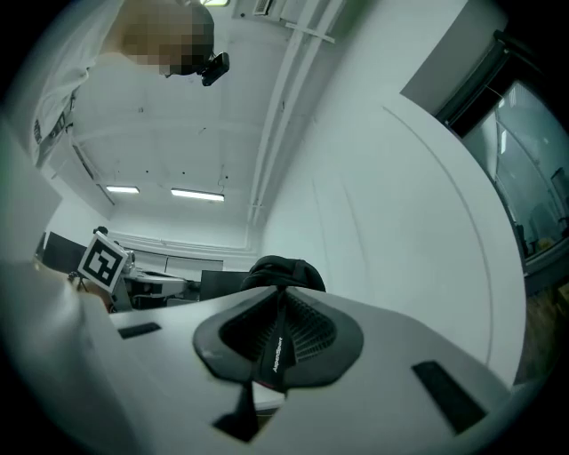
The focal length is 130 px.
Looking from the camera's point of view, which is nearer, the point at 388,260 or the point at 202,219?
the point at 388,260

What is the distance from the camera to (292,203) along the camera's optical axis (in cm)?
166.5

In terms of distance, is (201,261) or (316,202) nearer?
(316,202)

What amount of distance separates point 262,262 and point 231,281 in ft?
1.52

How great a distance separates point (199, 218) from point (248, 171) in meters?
2.21

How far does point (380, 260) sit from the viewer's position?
505 mm

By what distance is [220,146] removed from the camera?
2.12 metres

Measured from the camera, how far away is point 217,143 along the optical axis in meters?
2.05

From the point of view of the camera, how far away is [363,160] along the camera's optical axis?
0.63 meters

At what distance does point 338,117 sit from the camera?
829 millimetres

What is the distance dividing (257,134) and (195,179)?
188.9cm

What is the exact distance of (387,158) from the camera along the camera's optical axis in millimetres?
481

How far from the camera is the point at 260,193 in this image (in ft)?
8.57

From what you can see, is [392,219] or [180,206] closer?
[392,219]

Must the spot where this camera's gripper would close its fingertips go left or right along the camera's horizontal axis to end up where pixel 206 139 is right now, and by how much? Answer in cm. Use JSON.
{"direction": "left", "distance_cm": 138.3}

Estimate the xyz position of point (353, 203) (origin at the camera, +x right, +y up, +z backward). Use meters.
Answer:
(0.381, 0.124, -0.696)

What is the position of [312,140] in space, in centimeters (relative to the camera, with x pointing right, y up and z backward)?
(28.7, 88.3, -125.4)

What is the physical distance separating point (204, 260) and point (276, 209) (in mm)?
2656

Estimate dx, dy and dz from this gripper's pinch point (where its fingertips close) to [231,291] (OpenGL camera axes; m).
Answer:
(-0.307, -0.335, -0.608)

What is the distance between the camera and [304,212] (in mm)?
1318

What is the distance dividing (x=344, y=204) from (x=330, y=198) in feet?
0.55

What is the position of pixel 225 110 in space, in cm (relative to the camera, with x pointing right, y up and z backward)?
(-89.8, 173.1, -156.1)

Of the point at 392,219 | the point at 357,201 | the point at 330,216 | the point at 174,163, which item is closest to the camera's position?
the point at 392,219

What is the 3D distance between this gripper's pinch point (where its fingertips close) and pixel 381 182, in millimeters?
655

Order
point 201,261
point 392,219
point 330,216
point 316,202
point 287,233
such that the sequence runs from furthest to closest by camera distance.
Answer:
point 201,261, point 287,233, point 316,202, point 330,216, point 392,219

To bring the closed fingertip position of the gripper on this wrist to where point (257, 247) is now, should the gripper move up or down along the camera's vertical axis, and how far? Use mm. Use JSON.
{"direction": "down", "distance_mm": 582}

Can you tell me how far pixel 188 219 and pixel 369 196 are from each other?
428.0cm
